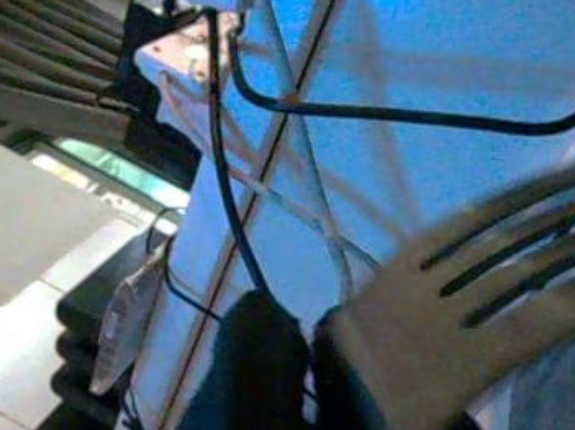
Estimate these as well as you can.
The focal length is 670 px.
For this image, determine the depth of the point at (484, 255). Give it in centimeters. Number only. 7.2
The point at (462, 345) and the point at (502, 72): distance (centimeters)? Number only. 32.2
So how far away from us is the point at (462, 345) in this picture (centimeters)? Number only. 6.9
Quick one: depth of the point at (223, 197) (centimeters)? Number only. 39.1
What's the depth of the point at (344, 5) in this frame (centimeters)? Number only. 37.5
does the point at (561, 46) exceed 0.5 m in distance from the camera no
